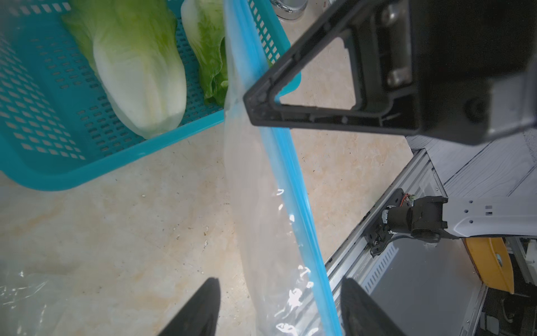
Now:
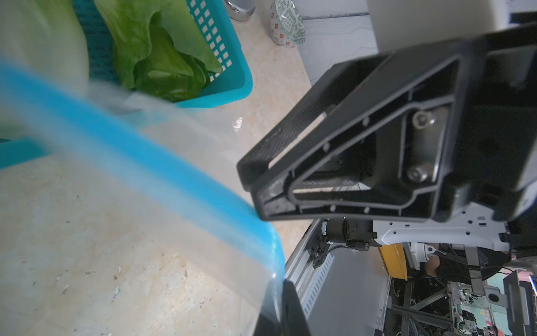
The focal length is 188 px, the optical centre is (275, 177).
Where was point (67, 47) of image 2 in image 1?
[175, 76]
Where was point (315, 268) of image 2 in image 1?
[373, 256]
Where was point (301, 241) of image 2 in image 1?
[357, 227]
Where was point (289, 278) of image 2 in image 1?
[344, 261]
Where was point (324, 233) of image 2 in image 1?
[384, 221]
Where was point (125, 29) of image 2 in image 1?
[205, 55]
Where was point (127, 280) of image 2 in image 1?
[211, 237]
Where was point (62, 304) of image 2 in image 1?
[177, 245]
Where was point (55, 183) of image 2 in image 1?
[171, 167]
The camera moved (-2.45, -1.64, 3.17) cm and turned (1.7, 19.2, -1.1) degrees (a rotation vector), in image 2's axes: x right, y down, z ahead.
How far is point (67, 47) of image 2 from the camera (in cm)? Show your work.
Match in image 1: (175, 76)
Lens distortion: small, but non-square pixels can throw off triangulation
Depth by eye: about 15.3 cm
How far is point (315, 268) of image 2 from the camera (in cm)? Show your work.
Match in image 1: (373, 256)
Lens distortion: small, but non-square pixels can throw off triangulation
Depth by eye: about 47.8 cm
